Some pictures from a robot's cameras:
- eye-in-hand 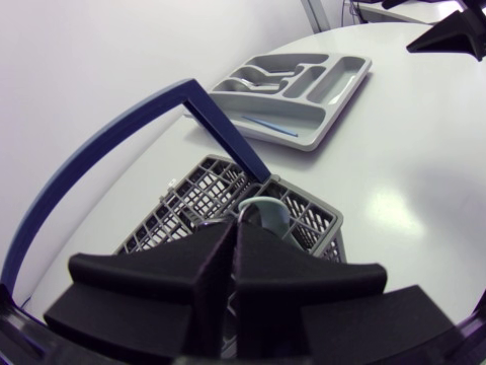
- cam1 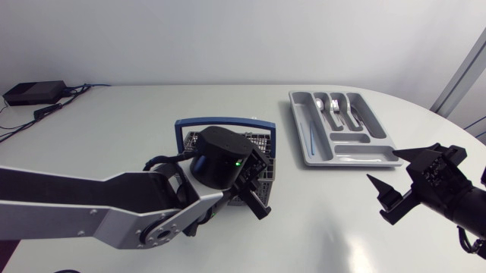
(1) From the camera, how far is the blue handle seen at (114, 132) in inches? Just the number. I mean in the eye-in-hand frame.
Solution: 3.7
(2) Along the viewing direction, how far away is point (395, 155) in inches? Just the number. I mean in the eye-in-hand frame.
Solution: 9.9
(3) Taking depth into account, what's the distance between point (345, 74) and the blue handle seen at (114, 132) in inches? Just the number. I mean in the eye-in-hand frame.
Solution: 18.7
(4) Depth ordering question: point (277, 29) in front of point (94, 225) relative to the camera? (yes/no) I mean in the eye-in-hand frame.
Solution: No
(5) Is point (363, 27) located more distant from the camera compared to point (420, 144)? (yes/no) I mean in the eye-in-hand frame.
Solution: Yes
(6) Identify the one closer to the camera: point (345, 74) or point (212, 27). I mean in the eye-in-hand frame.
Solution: point (345, 74)
